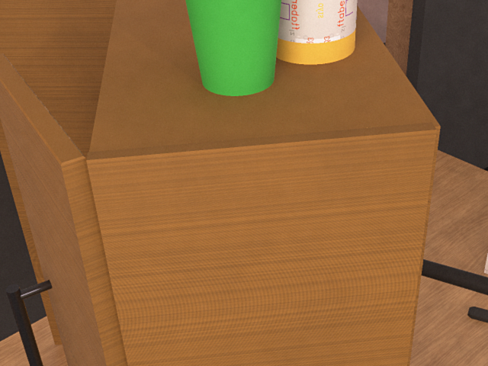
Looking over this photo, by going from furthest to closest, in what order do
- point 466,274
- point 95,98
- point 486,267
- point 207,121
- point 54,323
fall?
point 486,267, point 54,323, point 466,274, point 95,98, point 207,121

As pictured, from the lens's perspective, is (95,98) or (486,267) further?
(486,267)

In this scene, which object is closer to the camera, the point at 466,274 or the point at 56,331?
the point at 466,274

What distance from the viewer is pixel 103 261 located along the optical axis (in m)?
0.412

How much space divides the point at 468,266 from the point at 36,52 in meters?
0.727

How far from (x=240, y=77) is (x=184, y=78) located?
1.93 inches

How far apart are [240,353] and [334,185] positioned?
0.142 meters

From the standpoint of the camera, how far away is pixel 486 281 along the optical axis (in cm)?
85.4

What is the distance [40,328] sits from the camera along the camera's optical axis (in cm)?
101.4

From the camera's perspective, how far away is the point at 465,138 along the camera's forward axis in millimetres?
2225

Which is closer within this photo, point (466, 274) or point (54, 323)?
point (466, 274)

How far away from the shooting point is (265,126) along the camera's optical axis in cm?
39.0

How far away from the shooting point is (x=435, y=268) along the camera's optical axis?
0.898 m

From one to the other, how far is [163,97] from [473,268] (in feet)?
2.599

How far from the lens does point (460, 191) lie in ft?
4.120

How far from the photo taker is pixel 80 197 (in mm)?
383

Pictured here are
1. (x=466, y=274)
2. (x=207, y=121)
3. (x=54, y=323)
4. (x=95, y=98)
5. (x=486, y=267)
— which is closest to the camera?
(x=207, y=121)

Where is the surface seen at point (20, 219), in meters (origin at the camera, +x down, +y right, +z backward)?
(0.045, -0.278, -0.858)

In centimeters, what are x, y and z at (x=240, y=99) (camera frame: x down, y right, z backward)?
(-5.1, -0.2, -42.0)

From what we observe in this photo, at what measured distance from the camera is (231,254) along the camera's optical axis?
16.26 inches

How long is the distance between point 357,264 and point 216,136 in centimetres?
12.2

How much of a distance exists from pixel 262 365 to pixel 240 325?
0.042 metres

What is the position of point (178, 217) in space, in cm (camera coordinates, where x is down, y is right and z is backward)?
(2.0, -3.8, -39.4)
